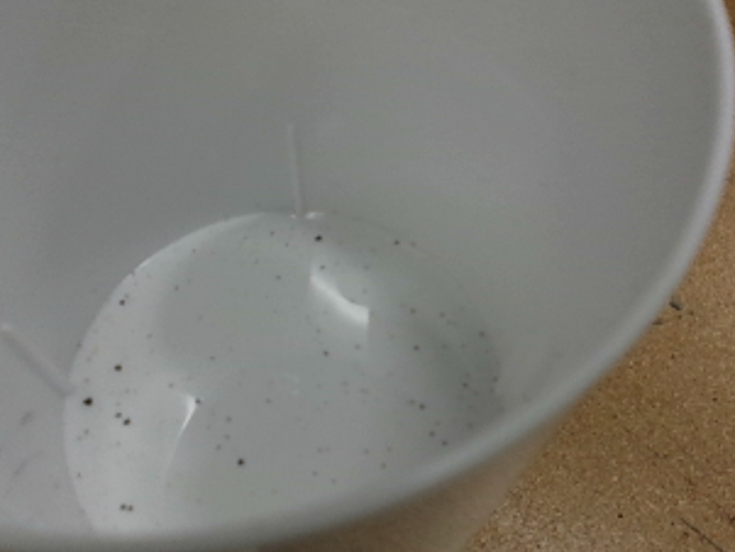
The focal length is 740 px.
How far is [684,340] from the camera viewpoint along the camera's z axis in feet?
1.07

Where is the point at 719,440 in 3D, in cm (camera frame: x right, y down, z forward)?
(14.3, 6.7, 30.7)

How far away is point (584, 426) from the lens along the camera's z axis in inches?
12.23

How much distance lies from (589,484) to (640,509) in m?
0.02

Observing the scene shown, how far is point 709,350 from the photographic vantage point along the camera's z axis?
1.066ft

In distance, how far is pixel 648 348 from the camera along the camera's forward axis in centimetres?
32.7

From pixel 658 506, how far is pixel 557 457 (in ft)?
0.14

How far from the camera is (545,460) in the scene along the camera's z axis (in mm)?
305

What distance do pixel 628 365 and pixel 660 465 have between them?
43 mm

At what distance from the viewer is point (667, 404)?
0.32 meters

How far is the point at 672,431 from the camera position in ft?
1.01

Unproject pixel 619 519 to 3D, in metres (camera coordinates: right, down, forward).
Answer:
(0.098, 0.095, 0.293)

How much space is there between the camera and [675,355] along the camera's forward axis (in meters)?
0.32

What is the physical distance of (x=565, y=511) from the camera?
295 mm

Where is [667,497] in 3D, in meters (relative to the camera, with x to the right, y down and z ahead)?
(0.118, 0.087, 0.297)

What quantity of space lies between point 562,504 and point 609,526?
0.02 metres
